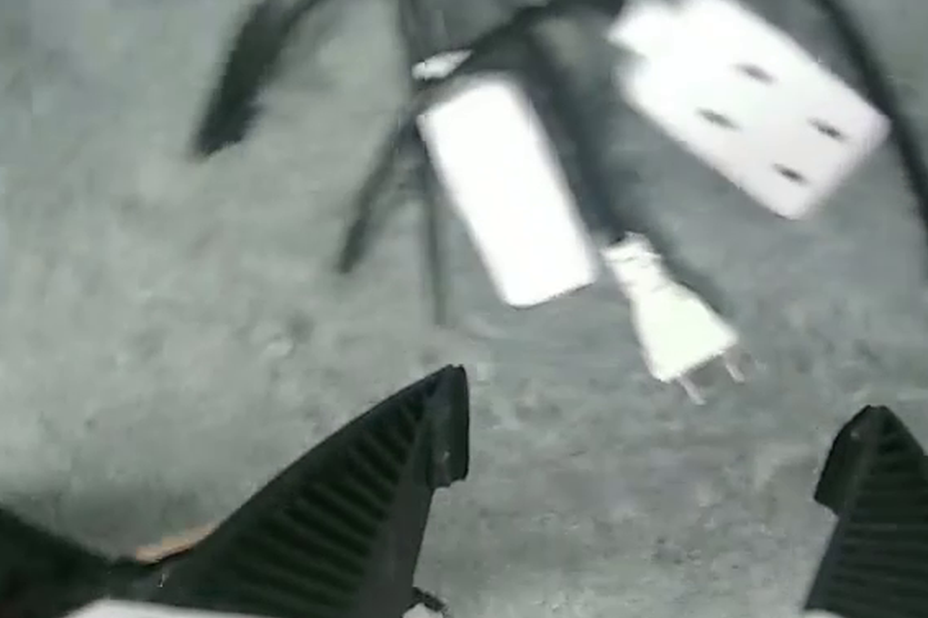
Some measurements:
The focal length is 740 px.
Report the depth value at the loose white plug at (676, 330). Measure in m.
~0.210 m
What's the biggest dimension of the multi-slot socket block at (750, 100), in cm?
~7.3 cm
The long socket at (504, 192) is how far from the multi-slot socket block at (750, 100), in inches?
~2.5 in
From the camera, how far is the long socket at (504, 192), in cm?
~19.0 cm
